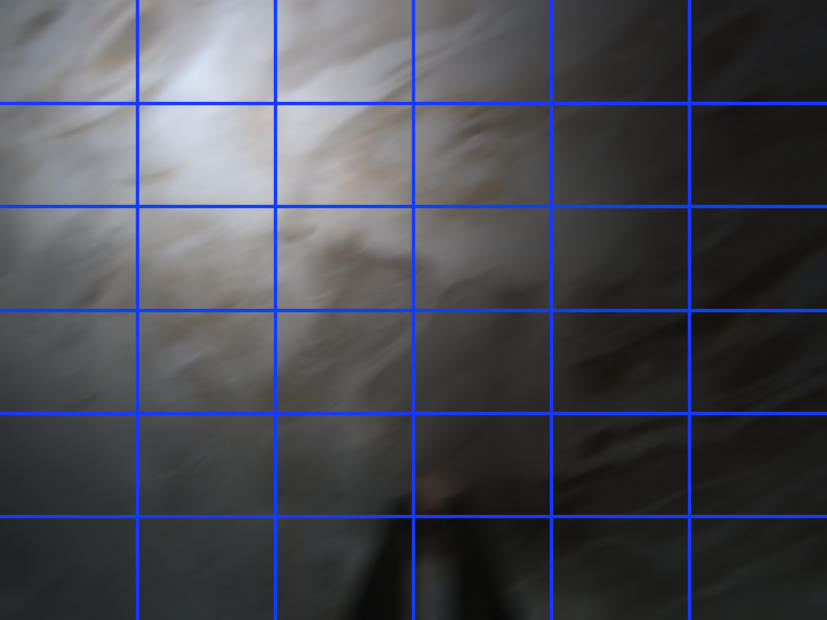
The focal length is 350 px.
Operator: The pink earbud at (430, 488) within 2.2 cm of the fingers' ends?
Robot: yes
